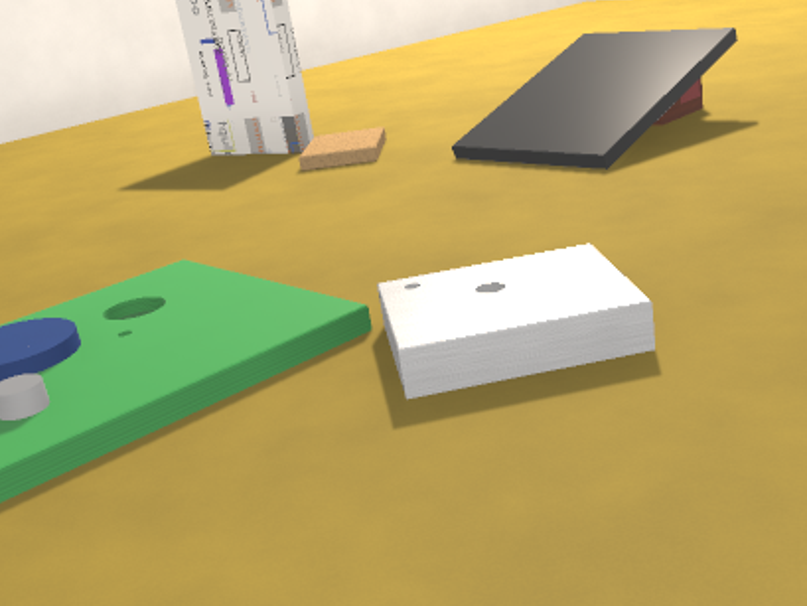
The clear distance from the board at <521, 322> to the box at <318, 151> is 28 centimetres.
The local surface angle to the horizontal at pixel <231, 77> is 90°.
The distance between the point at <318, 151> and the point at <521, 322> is 36 centimetres.
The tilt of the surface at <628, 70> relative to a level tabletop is 17°.
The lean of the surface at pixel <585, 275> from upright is 90°.
